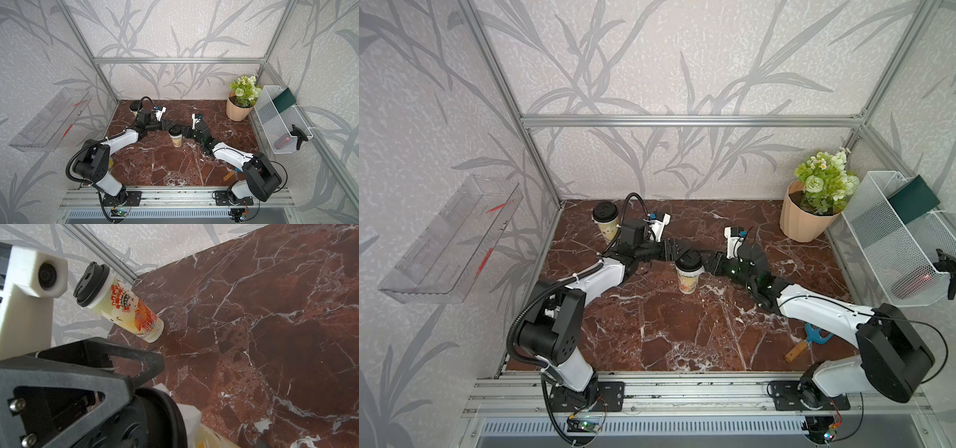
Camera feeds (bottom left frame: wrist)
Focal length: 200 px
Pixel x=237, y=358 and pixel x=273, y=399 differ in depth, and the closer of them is pixel x=273, y=399.
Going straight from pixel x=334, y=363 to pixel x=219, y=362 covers 6.2 in.
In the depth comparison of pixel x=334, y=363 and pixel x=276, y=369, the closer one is pixel x=334, y=363.
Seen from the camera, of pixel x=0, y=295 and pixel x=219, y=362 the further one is pixel x=219, y=362.
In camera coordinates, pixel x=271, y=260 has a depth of 14.2 in.
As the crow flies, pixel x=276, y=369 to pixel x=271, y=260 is 7.9 in.
